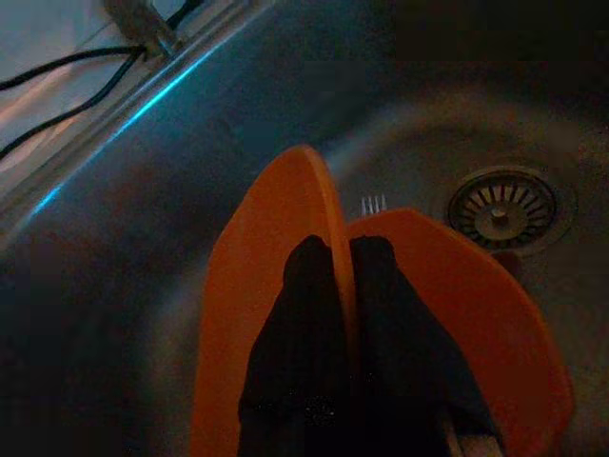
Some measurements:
Q: distance from camera to the fork located at (372, 203)? Answer in a sentence.
A: Seen from the camera, the fork located at (372, 203) lies at a depth of 37.6 centimetres.
Q: distance from camera to the drain located at (500, 207)? Answer in a sentence.
A: Seen from the camera, the drain located at (500, 207) lies at a depth of 33.9 centimetres.
Q: distance from camera to point (374, 304)? Answer in a sentence.
A: Seen from the camera, point (374, 304) lies at a depth of 6.7 centimetres.
Q: distance from camera to point (138, 274)? Answer in a sentence.
A: Seen from the camera, point (138, 274) lies at a depth of 35.2 centimetres.
